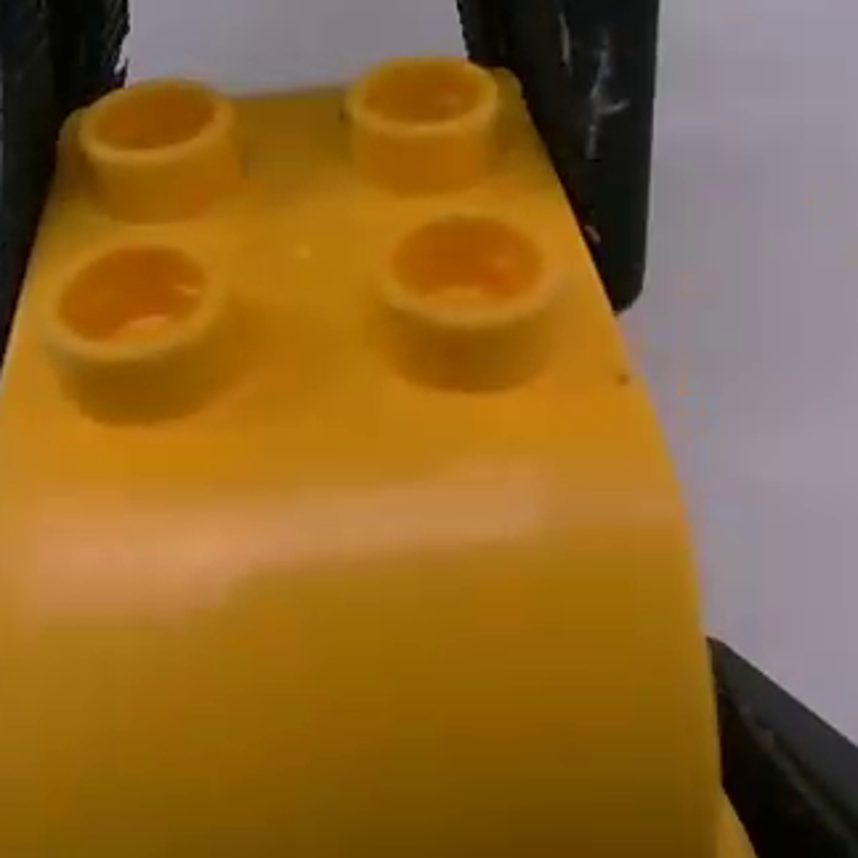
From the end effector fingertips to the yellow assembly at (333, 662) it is 4.2 cm.
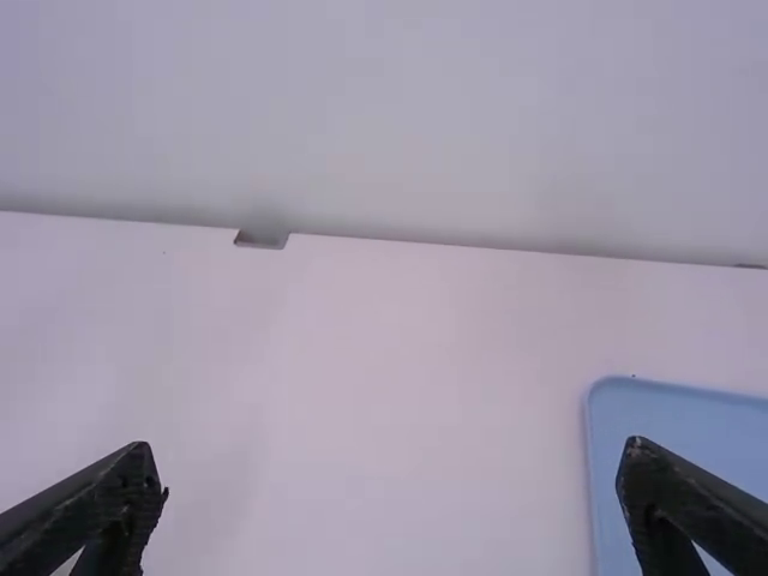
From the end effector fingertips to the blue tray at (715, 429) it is 41.9 cm.
